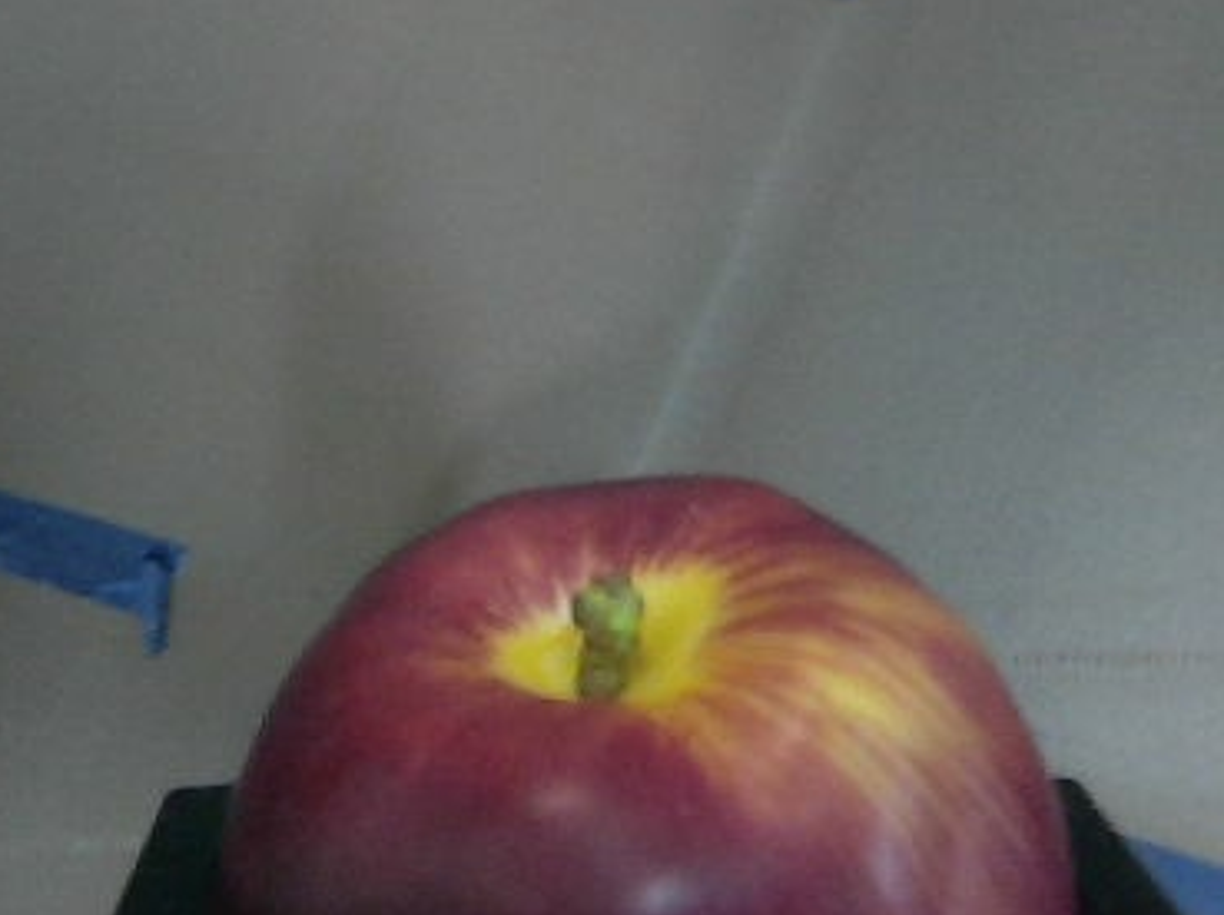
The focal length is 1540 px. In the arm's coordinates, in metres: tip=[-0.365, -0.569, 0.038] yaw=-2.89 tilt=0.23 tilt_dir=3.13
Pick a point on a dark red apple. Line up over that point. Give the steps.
Dark red apple: pixel (638, 784)
Where the gripper would land: (517, 669)
Error right in the image ≈ -0.007 m (measured parallel to the ground, though from here the point appears right of the landing spot)
Error up in the image ≈ 0.024 m (measured parallel to the ground, though from here the point appears below the landing spot)
Image right, in the arm's axes = (cos(yaw), sin(yaw)) = (cos(-2.89), sin(-2.89)) = (-0.969, -0.249)
Image up, in the arm's axes = (-sin(yaw), cos(yaw)) = (0.249, -0.969)
Move = error right × image right + error up × image up = -0.007 × (-0.969, -0.249) + 0.024 × (0.249, -0.969) = (0.013, -0.022) m
Goal = tip + move = (-0.365, -0.569) + (0.013, -0.022) = (-0.352, -0.591) m
Length of the move = √(0.013² + (-0.022)²) = 0.026 m
Already lined up (within 0.02 m)? 0.026 ≥ 0.02, so no
